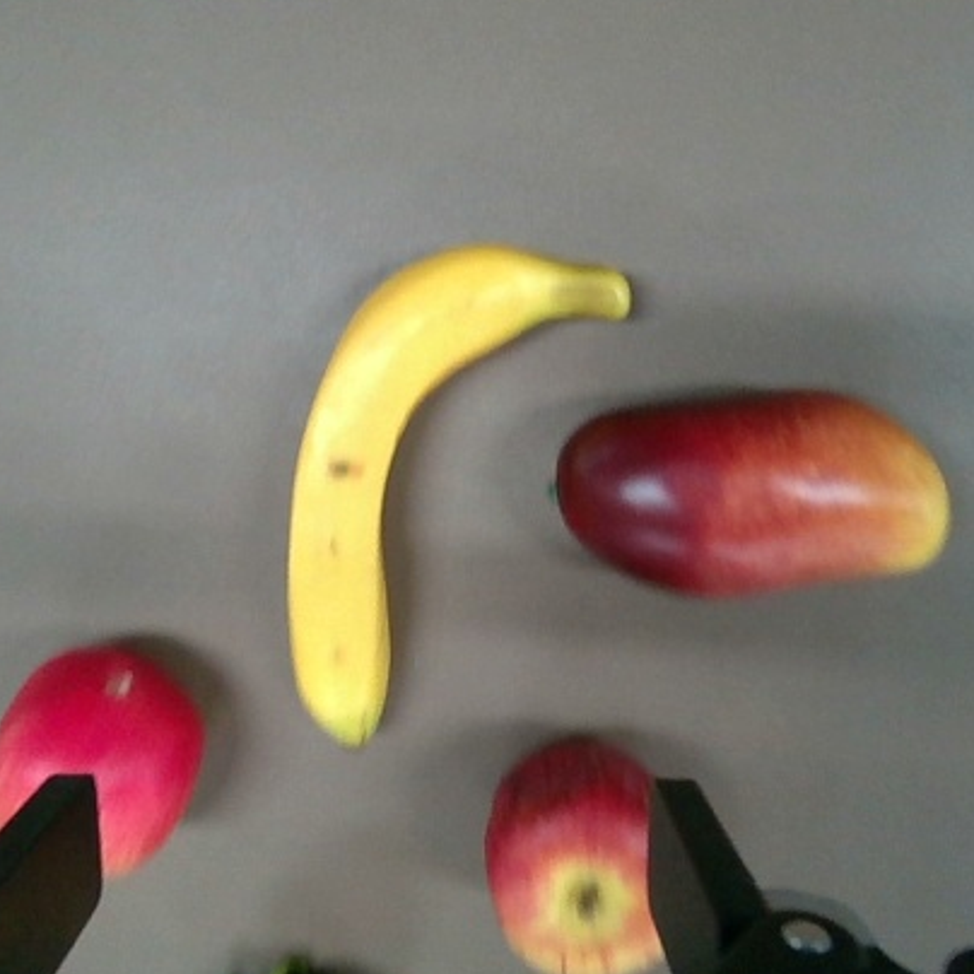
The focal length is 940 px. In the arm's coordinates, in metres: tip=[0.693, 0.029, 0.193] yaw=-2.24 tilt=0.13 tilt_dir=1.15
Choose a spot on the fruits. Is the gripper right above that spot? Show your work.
Fruits: at (560, 857)
Where the gripper would land: (468, 580)
Error right in the picture ≈ 0.033 m
Error up in the picture ≈ -0.074 m
Picture right, in the arm's axes = (cos(yaw), sin(yaw)) = (cos(-2.24), sin(-2.24)) = (-0.620, -0.784)
Picture up, in the arm's axes = (-sin(yaw), cos(yaw)) = (0.784, -0.620)
Move = error right · picture right + error up · picture up = 0.033 · (-0.620, -0.784) + (-0.074) · (0.784, -0.620) = (-0.078, 0.020) m
Goal = tip + move = (0.693, 0.029) + (-0.078, 0.020) = (0.615, 0.049) m
Distance to move = √((-0.078)² + 0.020²) = 0.081 m
Lined up (within 0.02 m)? 0.081 ≥ 0.02, so no
